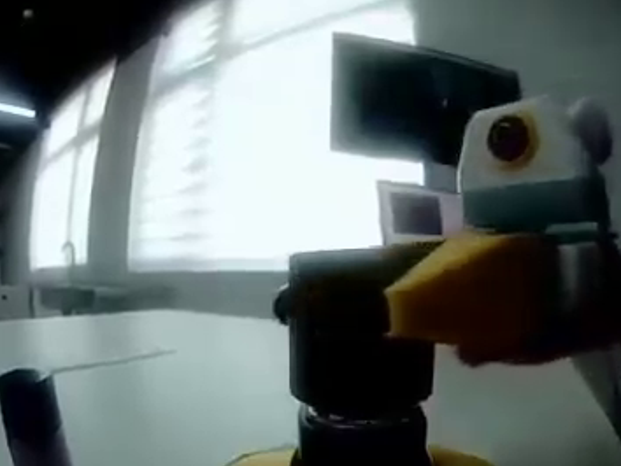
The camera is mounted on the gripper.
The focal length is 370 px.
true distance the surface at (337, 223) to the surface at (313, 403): 1.29 m
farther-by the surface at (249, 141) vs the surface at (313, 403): 1.55 m
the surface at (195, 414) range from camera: 0.32 m
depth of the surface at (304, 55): 1.54 m
